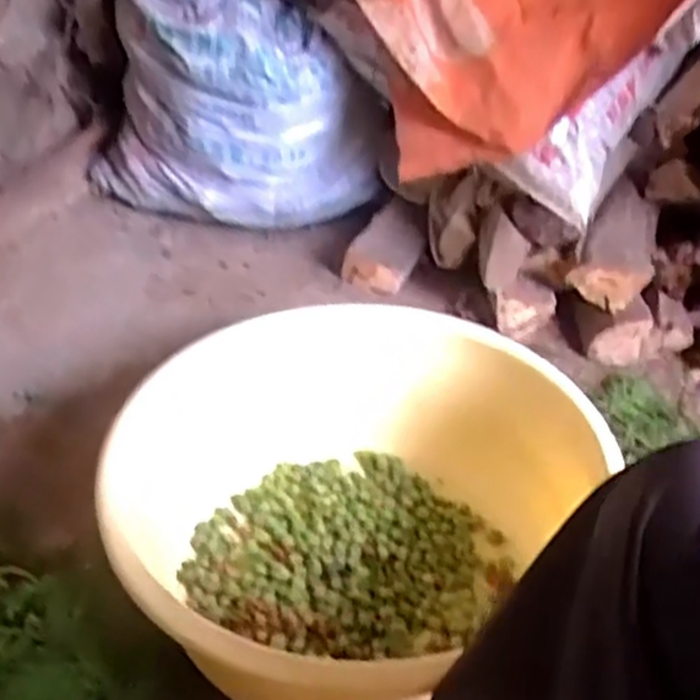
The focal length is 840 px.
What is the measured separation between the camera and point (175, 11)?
1166 millimetres

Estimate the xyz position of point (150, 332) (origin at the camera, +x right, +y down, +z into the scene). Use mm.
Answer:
(-283, -24, 1191)

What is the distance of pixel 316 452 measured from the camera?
96.5 cm

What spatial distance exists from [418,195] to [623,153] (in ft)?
1.089

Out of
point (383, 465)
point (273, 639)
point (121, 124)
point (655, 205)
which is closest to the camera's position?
point (273, 639)

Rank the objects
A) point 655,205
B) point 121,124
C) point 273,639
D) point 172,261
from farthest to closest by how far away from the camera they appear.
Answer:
point 121,124 > point 172,261 > point 655,205 > point 273,639

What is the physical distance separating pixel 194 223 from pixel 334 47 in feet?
1.180

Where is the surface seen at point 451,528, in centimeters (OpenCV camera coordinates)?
(10.6, 18.7, 87.4)

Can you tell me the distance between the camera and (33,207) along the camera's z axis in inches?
50.59

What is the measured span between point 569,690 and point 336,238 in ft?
3.005

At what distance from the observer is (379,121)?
46.19 inches

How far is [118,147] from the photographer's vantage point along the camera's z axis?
137.7cm

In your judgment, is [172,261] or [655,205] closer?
[655,205]

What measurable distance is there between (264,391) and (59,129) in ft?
2.358

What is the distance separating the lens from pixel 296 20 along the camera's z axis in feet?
3.828

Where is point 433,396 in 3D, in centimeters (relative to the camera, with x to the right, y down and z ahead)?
(9.0, 5.0, 90.4)

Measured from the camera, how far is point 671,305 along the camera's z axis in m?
1.077

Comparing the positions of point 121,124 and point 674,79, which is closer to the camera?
point 674,79

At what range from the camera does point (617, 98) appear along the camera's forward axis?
91.7 centimetres

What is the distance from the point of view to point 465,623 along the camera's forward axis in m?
0.791

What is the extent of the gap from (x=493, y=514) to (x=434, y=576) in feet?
0.407

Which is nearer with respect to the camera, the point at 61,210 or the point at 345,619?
the point at 345,619

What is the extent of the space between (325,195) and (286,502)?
54.4 cm
